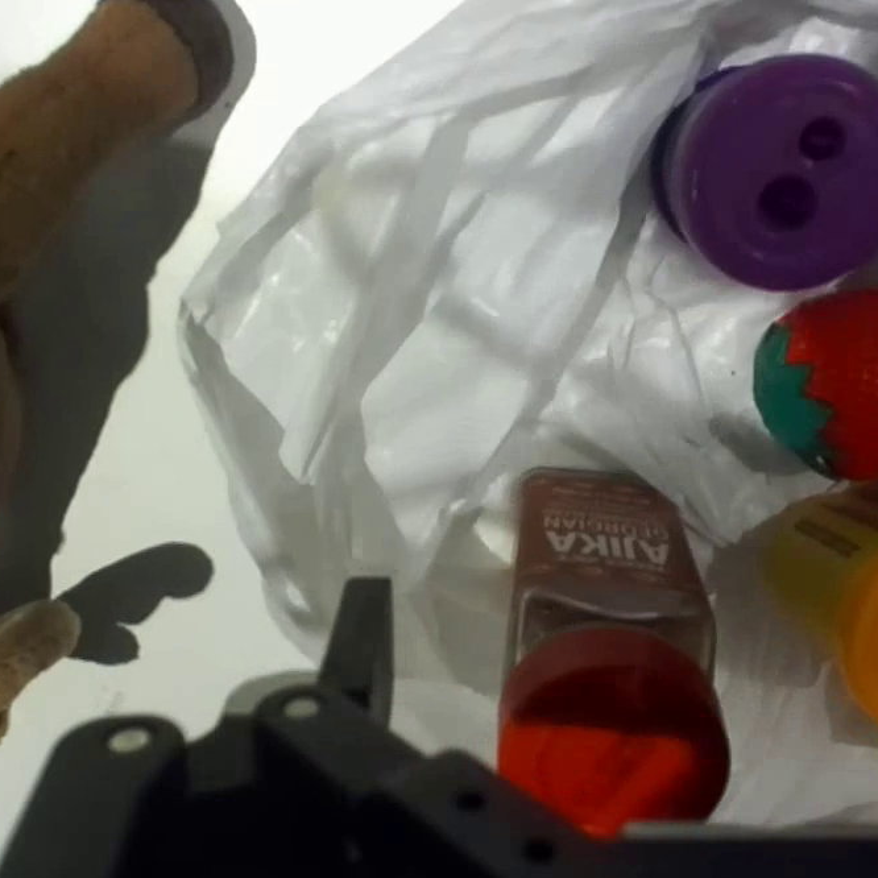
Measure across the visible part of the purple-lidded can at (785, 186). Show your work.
True size: about 4.5 cm
Edge pixels: (767, 58), (800, 290)
Size in pixels = sqrt((800 - 767)^2 + (290 - 58)^2) = 234 px
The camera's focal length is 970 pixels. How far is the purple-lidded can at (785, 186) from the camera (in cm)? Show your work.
Depth = focal length * true size / size in pixels = 970 * 4.5 / 234 = 18.7 cm
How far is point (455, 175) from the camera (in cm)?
21.1
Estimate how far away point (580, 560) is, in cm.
21.2
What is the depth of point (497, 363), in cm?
22.4
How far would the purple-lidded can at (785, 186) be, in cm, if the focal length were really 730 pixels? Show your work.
Depth = focal length * true size / size in pixels = 730 * 4.5 / 234 = 14.0 cm
